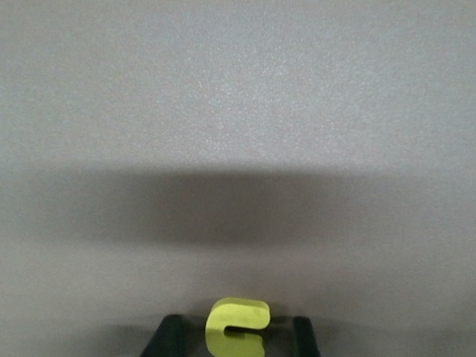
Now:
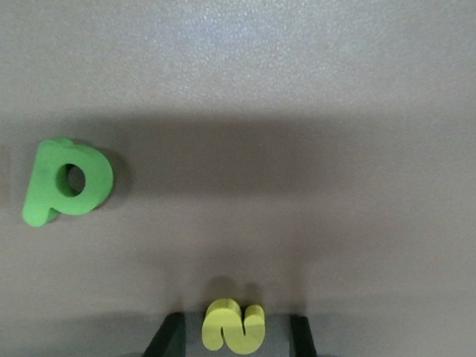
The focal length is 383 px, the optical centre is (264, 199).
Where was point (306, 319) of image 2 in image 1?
on the gripper
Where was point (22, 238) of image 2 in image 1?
out of view
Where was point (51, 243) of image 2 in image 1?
out of view
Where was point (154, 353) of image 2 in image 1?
on the gripper
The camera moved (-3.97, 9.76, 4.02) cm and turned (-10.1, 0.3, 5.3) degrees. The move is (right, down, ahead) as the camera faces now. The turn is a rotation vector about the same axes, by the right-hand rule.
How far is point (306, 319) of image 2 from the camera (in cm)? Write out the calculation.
Same point in image 1: it moves with the camera, so can't triangulate
Estimated depth: about 15.1 cm
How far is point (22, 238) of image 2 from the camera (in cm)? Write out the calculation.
Same point in image 1: out of view, so can't triangulate
Estimated depth: about 14.3 cm
